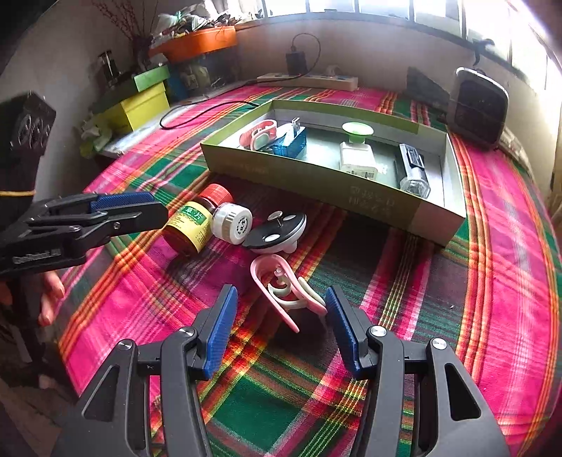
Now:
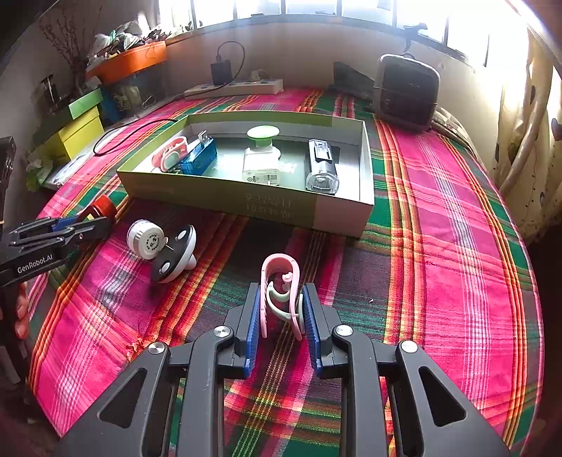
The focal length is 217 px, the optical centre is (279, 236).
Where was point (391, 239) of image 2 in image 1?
[469, 252]
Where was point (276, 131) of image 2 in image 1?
[371, 130]
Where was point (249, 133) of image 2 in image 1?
[345, 127]
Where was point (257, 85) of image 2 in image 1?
[333, 80]
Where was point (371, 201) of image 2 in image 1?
[463, 214]
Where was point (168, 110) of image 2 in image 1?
[240, 93]
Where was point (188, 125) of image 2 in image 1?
[272, 110]
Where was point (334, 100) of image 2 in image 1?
[409, 106]
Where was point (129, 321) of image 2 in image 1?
[210, 301]
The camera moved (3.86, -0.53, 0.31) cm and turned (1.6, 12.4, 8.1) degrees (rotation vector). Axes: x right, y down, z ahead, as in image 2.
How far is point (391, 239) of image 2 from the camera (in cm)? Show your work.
In image 1: (469, 252)
Lens distortion: too large to triangulate
Depth ≈ 15.4 cm
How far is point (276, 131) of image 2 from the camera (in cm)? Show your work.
In image 1: (371, 130)
Lens distortion: too large to triangulate
Depth ≈ 20.3 cm
